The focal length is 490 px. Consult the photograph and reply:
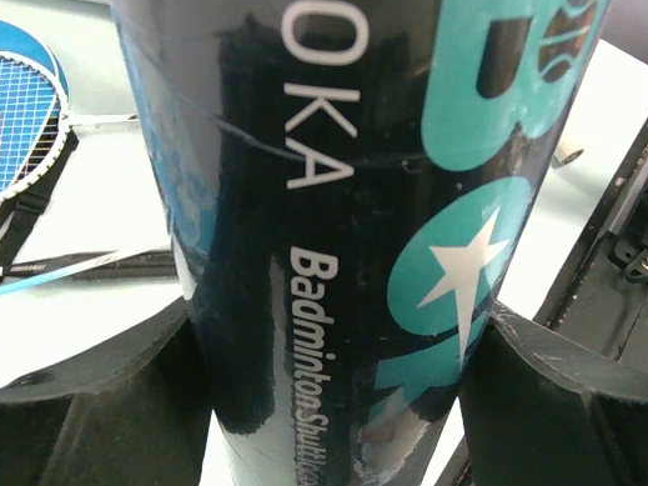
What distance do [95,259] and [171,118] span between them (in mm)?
376

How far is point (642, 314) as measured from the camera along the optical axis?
45.7 centimetres

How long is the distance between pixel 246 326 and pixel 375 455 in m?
0.05

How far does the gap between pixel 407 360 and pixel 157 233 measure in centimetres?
40.0

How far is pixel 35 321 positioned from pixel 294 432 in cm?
37.4

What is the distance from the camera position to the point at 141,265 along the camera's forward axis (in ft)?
1.36

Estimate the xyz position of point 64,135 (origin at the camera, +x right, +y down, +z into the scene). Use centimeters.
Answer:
(-24.4, -10.1, 46.4)

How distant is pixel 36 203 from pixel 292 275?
17.67 inches

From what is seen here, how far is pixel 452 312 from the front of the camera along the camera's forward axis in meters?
0.08

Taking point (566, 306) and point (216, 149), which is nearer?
point (216, 149)

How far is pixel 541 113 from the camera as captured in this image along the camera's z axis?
6.3cm

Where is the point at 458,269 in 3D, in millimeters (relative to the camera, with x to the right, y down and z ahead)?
(21, 4, 77)

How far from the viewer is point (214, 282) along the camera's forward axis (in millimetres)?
83

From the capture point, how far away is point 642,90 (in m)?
0.62

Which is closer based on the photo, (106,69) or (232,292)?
(232,292)

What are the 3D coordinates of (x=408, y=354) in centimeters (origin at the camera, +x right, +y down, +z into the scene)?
(1.5, 2.0, 8.7)

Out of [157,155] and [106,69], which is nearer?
[157,155]

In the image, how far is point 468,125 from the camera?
6.0 centimetres

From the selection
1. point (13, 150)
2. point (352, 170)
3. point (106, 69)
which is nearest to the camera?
point (352, 170)

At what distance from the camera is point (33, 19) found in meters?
0.56

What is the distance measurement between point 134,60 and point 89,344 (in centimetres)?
38.3

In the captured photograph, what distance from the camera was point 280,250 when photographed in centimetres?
7.2

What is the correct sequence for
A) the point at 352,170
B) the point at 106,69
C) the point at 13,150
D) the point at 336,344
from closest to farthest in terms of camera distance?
the point at 352,170 → the point at 336,344 → the point at 13,150 → the point at 106,69
